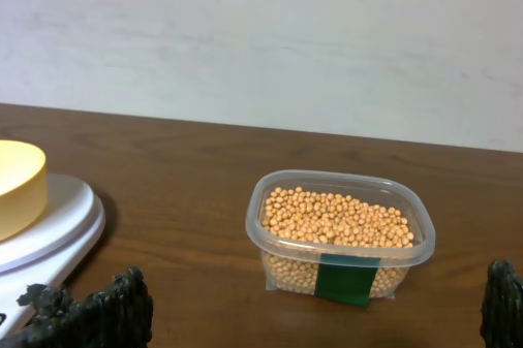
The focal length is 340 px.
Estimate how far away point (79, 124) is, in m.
0.570
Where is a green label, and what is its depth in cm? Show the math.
Position in the image: (345, 283)
Edges: (316, 277), (372, 282)
Apparent size = sqrt((372 - 316)^2 + (282 - 277)^2) = 56 px
Real size ≈ 4.6 cm
Depth = focal length * real size / apparent size = 340 * 4.6 / 56 = 27.9 cm
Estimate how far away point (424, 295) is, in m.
0.307
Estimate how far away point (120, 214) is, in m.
0.374
